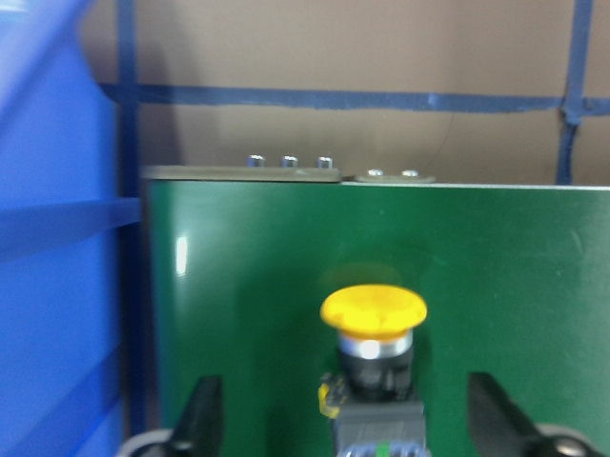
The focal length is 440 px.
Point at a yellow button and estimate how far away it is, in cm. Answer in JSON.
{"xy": [367, 311], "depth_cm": 16.6}
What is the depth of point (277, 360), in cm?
18.7
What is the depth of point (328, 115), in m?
0.240
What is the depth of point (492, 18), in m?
0.235
